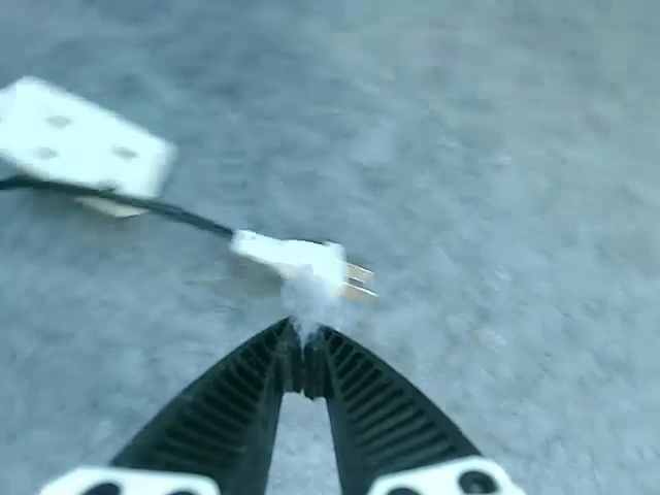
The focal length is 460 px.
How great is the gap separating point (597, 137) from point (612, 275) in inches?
2.28

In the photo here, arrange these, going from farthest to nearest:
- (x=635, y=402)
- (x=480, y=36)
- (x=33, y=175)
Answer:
1. (x=635, y=402)
2. (x=480, y=36)
3. (x=33, y=175)

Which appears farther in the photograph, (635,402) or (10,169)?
(635,402)

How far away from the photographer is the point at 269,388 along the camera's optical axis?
0.335 ft

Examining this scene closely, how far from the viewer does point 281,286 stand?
0.589ft

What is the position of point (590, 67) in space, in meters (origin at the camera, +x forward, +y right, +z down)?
(0.186, 0.100, -0.072)

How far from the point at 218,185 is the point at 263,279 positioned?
0.039 meters

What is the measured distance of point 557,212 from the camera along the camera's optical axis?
19.0 cm

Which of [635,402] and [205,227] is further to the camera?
[635,402]

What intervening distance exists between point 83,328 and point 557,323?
0.188m

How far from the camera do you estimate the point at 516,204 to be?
0.616 ft

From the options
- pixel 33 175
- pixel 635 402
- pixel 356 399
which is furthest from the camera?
pixel 635 402

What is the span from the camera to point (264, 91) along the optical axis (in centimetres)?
17.2

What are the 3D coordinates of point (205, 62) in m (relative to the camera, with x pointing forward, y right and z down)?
(0.169, -0.049, -0.067)

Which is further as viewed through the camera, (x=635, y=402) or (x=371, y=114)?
(x=635, y=402)

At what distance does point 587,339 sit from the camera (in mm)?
199

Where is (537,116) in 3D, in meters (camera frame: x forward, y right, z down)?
(0.185, 0.078, -0.052)

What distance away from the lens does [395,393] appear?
0.326 feet

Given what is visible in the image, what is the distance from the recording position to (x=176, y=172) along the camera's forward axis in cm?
17.1

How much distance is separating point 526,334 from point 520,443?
0.049 metres

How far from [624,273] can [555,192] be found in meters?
0.048

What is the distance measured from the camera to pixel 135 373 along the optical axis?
0.582ft

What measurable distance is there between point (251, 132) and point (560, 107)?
0.401 feet
